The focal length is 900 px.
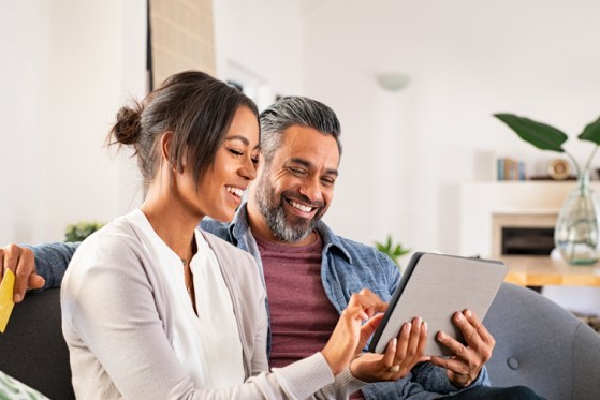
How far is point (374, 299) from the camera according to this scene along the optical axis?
5.04ft

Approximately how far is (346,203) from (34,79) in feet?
14.2

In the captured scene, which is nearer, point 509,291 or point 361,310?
point 361,310

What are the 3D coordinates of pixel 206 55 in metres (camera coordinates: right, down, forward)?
(-0.54, -0.84, 5.21)

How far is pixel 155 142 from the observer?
1.57 metres

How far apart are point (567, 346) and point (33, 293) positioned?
1267 mm

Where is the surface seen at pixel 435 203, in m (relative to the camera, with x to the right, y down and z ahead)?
(1.16, 0.03, 7.71)

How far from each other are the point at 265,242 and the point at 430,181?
578 cm

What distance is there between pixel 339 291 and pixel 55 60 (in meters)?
2.49

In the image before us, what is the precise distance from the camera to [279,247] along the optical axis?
6.80 ft

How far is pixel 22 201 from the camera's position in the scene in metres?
3.66

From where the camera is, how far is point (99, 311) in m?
1.33

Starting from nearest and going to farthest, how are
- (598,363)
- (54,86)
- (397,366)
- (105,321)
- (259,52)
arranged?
(105,321) < (397,366) < (598,363) < (54,86) < (259,52)

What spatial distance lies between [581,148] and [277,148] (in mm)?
5832

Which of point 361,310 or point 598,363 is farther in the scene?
point 598,363

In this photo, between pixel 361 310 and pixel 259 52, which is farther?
pixel 259 52

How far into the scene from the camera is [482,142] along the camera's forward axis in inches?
300

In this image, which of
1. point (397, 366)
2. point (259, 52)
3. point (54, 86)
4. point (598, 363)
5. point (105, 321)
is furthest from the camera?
point (259, 52)

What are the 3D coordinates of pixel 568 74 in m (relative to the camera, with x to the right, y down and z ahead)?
(2.23, -1.04, 7.52)

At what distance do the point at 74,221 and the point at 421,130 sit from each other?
435 centimetres

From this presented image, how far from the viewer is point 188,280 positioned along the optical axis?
1.55 m

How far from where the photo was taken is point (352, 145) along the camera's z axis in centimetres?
788

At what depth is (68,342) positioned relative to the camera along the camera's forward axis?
1.43 m
